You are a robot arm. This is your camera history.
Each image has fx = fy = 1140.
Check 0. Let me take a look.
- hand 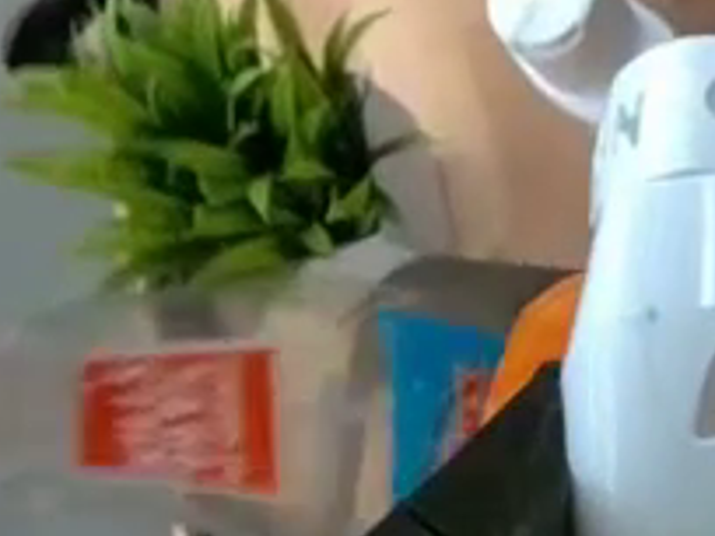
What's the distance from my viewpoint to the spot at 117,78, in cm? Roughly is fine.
35 centimetres
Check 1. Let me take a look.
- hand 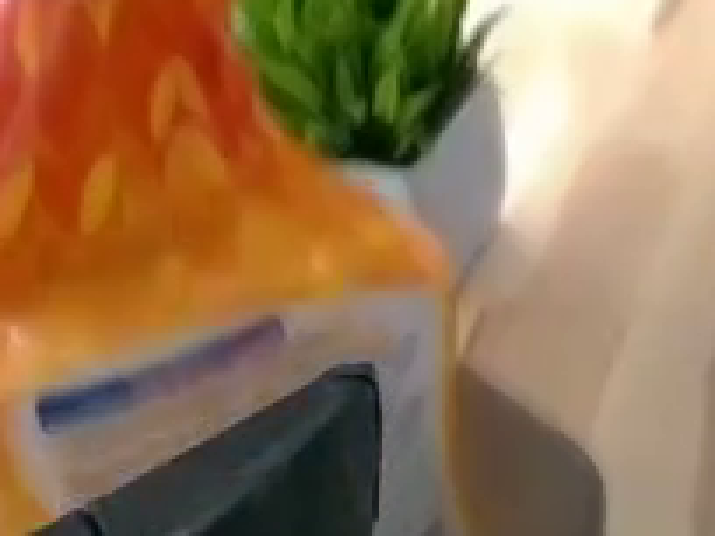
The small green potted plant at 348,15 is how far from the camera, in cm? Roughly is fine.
36 centimetres
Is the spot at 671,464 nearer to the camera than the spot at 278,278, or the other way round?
The spot at 278,278
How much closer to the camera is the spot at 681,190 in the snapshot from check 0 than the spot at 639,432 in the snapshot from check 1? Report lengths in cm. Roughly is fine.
28 centimetres
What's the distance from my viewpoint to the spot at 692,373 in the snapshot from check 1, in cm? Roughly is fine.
37 centimetres
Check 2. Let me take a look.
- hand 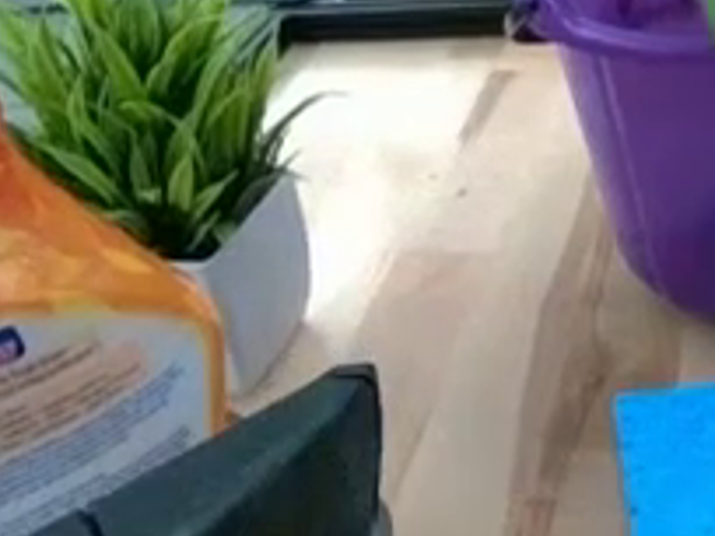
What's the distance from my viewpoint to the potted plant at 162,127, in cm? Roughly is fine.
39 centimetres
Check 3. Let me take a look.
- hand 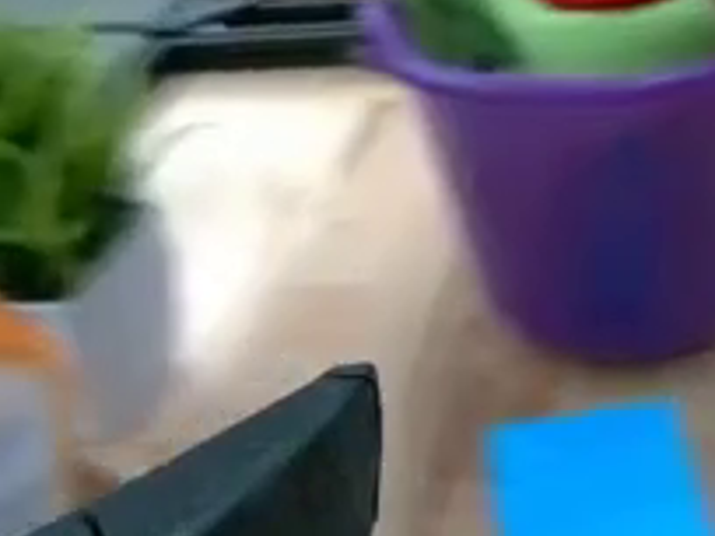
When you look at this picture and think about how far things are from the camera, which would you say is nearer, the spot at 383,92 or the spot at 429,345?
The spot at 429,345
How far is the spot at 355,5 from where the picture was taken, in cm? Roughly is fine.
74 centimetres
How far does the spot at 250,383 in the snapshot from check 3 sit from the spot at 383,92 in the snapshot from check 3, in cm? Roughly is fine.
25 centimetres
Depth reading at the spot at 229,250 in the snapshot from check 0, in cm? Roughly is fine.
36 centimetres
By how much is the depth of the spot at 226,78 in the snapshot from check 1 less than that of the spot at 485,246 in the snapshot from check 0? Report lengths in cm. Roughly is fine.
22 centimetres
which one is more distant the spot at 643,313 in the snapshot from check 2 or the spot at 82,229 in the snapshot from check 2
The spot at 643,313 in the snapshot from check 2
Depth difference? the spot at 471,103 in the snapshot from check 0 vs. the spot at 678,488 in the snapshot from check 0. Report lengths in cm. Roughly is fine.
39 centimetres
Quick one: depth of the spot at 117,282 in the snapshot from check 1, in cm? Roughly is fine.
22 centimetres
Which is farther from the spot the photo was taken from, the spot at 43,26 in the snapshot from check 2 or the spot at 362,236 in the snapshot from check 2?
The spot at 362,236 in the snapshot from check 2
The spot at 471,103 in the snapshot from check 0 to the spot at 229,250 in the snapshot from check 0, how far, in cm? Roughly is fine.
14 centimetres
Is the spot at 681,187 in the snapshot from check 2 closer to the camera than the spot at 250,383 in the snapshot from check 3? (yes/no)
Yes
